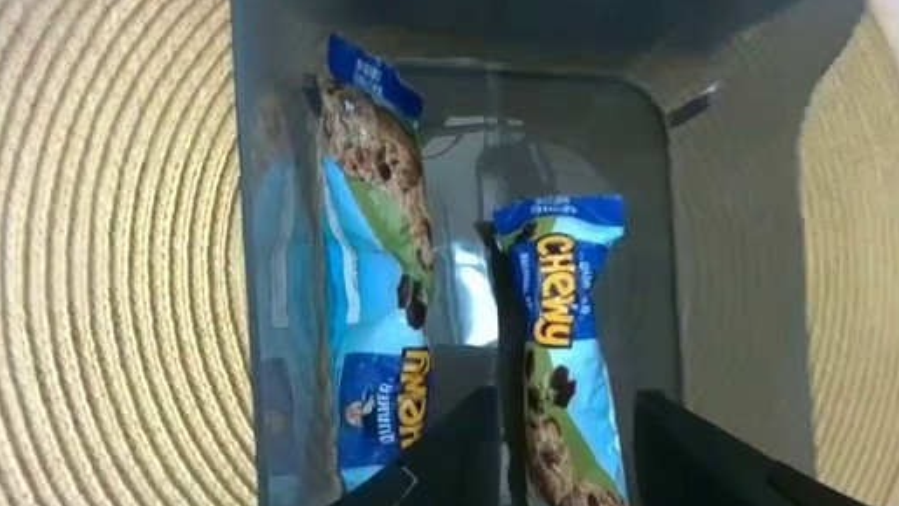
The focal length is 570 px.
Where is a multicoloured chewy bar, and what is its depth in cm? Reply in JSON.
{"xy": [377, 213], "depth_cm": 15.0}
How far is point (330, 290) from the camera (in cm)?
14.9
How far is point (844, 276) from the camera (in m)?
0.23
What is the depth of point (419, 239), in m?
0.15
